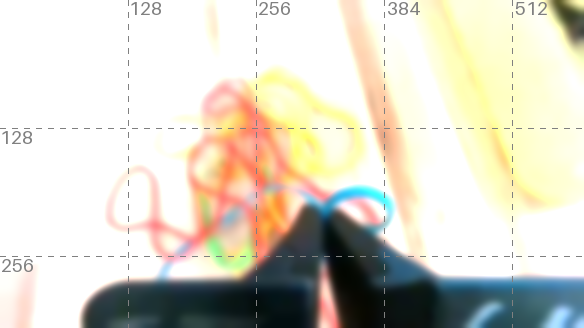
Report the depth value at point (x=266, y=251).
about 16.2cm
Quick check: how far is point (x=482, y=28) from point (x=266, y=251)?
about 19.1cm
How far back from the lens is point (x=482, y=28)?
about 18.6cm
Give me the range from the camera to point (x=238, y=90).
about 20.0cm
